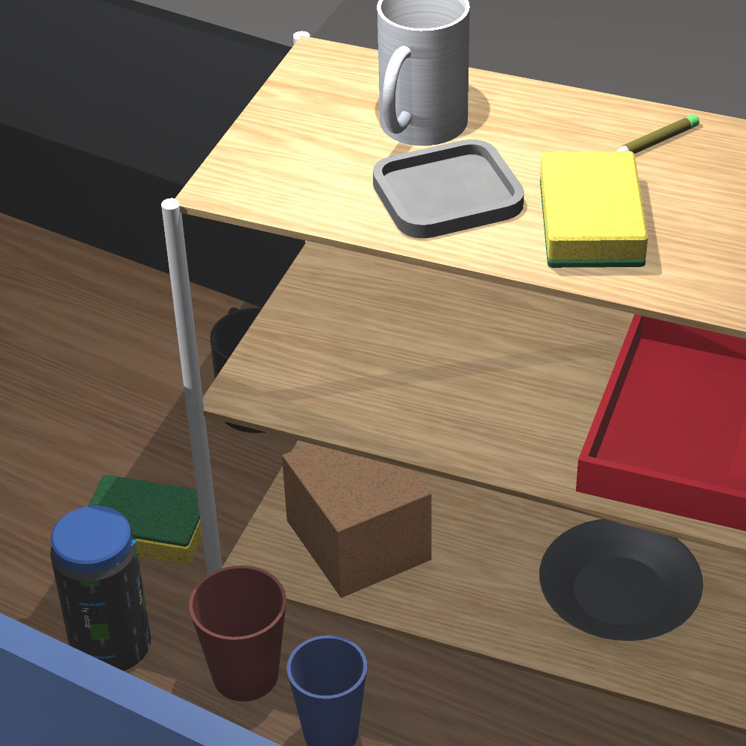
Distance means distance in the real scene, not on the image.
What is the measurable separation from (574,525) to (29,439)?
557 mm

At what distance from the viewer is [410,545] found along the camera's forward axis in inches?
65.66

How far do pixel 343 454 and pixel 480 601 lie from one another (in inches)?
7.24

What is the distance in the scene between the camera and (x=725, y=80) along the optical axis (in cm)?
372.0

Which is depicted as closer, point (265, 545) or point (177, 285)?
point (177, 285)

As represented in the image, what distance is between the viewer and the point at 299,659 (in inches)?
59.78

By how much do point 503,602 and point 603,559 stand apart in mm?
106

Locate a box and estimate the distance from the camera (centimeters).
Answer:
[356,515], 161.8 centimeters

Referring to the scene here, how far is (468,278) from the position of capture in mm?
1664

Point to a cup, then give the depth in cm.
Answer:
[328,676], 154.7 cm

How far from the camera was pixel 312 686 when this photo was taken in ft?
5.08

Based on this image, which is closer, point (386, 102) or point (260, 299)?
point (386, 102)

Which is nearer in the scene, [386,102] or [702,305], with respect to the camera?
[702,305]

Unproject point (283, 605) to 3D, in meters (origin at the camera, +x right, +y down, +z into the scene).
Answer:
(-0.076, 0.197, 1.539)

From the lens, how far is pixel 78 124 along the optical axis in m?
2.35

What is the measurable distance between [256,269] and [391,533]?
770 millimetres

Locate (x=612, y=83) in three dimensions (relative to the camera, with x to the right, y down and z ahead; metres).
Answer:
(0.490, -0.595, 3.721)

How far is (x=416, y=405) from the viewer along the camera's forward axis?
5.048 ft

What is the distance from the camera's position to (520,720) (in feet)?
5.14
